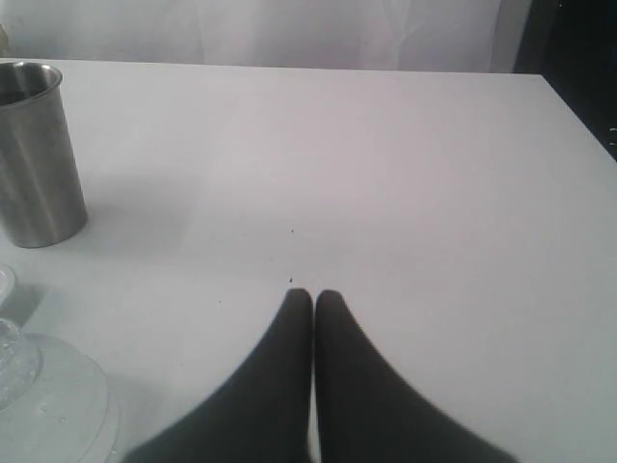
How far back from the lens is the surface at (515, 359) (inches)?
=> Approximately 11.6 inches
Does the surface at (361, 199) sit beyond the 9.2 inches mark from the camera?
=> Yes
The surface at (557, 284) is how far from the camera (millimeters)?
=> Approximately 349 millimeters
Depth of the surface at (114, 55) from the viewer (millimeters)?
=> Approximately 775 millimeters
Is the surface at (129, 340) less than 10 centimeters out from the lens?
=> No
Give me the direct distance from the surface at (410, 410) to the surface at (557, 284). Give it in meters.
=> Approximately 0.327 meters
